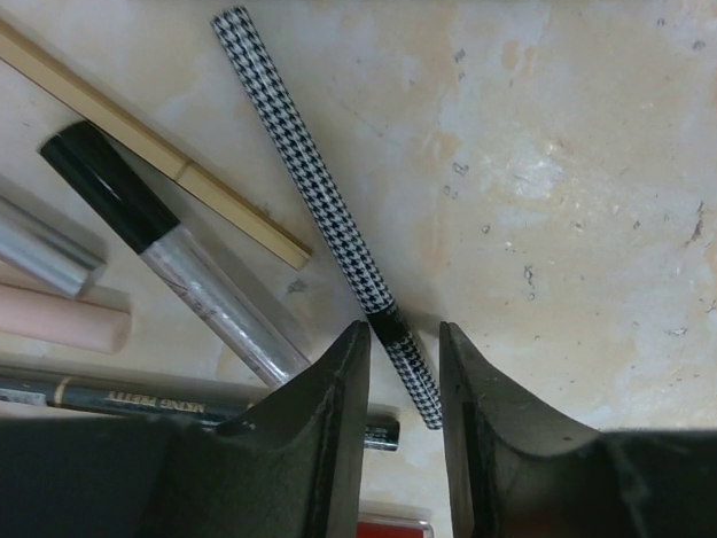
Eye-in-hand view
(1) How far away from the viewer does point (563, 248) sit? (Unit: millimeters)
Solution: 140
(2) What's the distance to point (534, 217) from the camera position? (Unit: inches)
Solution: 5.4
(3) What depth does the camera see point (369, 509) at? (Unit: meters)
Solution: 0.182
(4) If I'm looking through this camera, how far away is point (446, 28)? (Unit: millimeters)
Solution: 120
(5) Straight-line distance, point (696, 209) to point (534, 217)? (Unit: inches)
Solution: 1.8
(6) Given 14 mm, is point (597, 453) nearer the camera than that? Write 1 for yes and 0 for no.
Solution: 0
